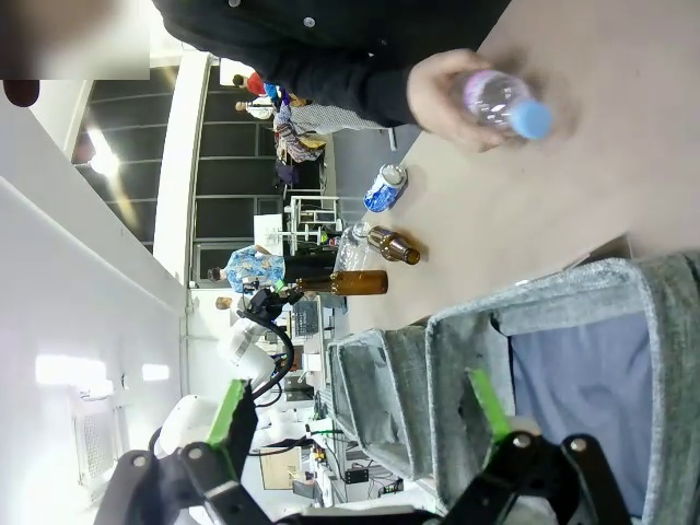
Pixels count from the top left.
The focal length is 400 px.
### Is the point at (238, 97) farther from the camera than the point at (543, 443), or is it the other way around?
The point at (238, 97)

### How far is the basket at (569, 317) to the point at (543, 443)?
0.25 m

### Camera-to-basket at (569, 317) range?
0.30 m

